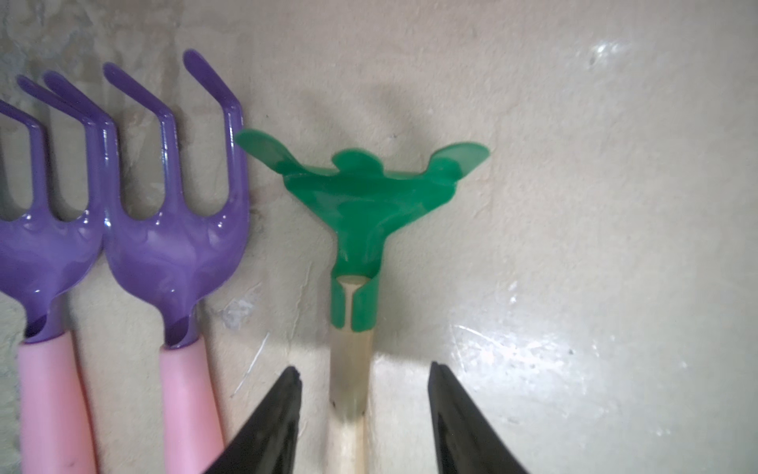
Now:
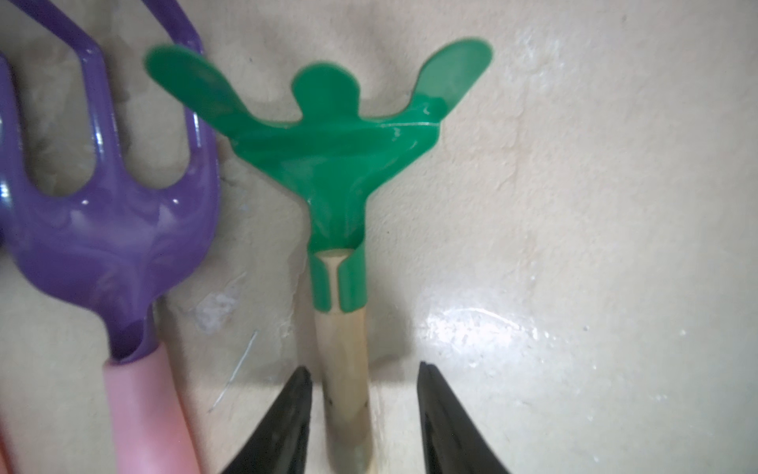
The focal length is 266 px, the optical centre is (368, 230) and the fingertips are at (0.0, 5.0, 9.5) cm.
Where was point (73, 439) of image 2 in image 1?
[133, 407]
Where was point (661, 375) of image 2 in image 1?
[661, 407]
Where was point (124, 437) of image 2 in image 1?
[171, 410]
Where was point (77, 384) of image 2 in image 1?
[138, 364]
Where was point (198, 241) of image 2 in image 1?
[232, 257]
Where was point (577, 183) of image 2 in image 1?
[554, 211]
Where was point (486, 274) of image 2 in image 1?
[466, 293]
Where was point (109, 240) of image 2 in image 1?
[169, 254]
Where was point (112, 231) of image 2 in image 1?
[172, 247]
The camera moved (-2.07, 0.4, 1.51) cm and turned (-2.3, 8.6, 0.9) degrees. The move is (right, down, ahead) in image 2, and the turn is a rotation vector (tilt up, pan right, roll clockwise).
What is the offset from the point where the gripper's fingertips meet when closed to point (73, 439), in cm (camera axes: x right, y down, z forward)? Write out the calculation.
Match in image 1: (133, 407)
Lens distortion: small, but non-square pixels can throw off triangulation
Depth by eye ≈ 11.0 cm
Right of the camera ≈ -12.3 cm
Down from the camera ≈ 8.2 cm
From the fingertips = (right, down, depth) − fingertips = (-12.3, 8.2, 11.0) − (0.0, 5.0, 9.5) = (-12.3, 3.2, 1.5) cm
Would closing now pinch that exact spot? no
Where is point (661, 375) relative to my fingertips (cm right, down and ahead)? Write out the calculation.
Match in image 1: (661, 407)
Lens distortion: small
Without the rotation = (661, 407) rotated by (2.3, -8.6, -0.9) degrees = (582, 367)
Parallax in x = 582 − 661 = -79 px
Pixels from centre = 582 − 368 = 214 px
Depth = (focal length × move right − pixels from centre × move ahead) / parallax = (266 × (-2.07) − 214 × 1.51) / (-79) = (-550.62 − 323.14) / (-79) = -873.76 / (-79) = 11.1 cm
Right of the camera ≈ 12.3 cm
Down from the camera ≈ 5.7 cm
From the fingertips = (right, down, depth) − fingertips = (12.3, 5.7, 11.1) − (0.0, 5.0, 9.5) = (12.3, 0.7, 1.6) cm
Would closing now pinch that exact spot? no
